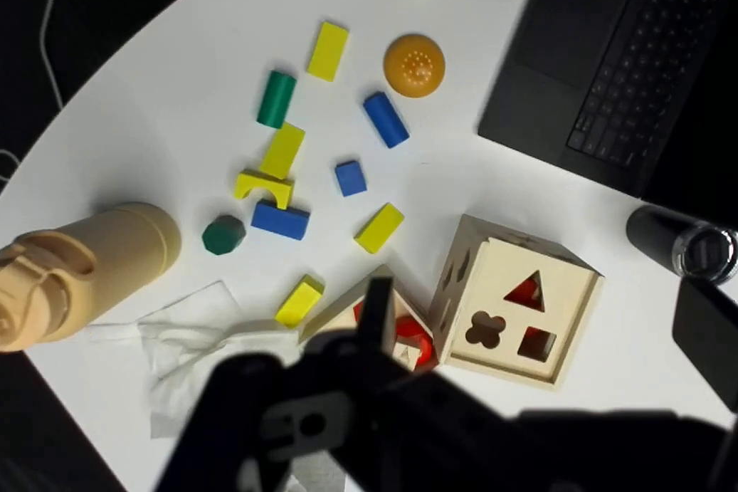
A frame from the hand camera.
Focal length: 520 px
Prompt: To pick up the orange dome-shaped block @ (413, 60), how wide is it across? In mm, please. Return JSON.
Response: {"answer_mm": 70}

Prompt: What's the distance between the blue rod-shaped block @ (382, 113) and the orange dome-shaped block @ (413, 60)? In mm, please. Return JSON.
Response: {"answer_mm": 71}

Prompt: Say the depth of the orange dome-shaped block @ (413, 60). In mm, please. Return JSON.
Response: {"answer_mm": 601}

